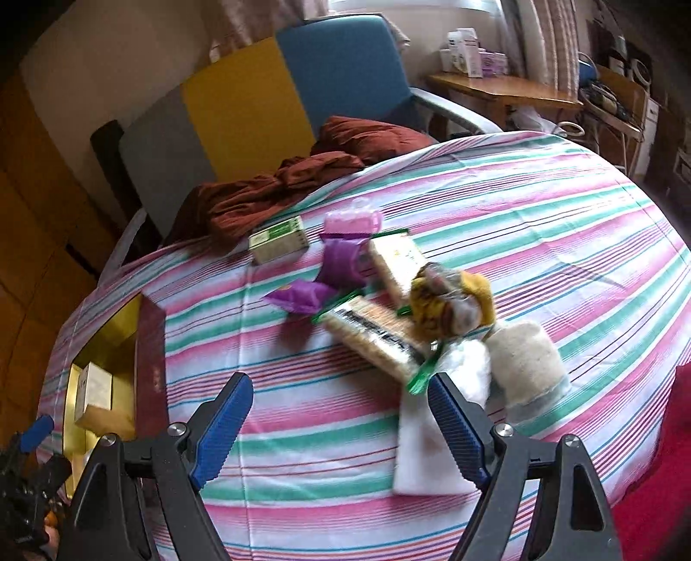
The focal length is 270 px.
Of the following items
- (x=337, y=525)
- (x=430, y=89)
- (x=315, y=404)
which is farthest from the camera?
(x=430, y=89)

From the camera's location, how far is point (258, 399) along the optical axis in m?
0.225

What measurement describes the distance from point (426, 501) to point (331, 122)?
27.81 inches

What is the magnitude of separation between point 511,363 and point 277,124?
2.969 feet

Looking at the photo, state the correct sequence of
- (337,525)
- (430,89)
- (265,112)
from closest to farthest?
(337,525) < (265,112) < (430,89)

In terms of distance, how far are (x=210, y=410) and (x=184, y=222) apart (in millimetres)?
469

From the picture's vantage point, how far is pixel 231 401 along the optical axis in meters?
0.090

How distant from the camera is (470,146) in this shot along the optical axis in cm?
35.8

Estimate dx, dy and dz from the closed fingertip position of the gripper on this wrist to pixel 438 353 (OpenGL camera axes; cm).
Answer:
(7.2, -0.2, -5.5)

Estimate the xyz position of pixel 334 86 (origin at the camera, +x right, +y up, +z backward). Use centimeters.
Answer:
(-1.4, 69.3, -65.1)

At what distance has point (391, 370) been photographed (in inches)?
7.20

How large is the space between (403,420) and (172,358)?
11.02 inches

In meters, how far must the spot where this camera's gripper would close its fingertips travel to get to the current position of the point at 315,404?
0.098

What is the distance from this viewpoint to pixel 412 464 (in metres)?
0.148

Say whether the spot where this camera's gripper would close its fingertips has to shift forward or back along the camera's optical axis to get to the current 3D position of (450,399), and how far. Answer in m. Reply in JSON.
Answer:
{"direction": "back", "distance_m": 0.040}

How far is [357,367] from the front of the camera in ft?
0.724

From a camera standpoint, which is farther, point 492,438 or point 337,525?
point 337,525

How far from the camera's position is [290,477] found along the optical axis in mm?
176

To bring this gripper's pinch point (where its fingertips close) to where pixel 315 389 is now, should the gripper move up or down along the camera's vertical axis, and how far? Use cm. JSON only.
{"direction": "down", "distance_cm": 3.9}

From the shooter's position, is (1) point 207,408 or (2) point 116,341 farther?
(2) point 116,341

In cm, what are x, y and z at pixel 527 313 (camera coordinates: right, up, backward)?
(17.5, -1.1, -20.1)

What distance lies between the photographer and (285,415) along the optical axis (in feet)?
0.689

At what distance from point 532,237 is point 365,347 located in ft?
0.783

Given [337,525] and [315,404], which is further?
[315,404]

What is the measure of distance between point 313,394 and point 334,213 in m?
0.203

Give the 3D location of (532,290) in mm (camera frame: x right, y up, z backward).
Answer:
(190, 11, -212)

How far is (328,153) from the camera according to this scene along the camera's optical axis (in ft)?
1.377
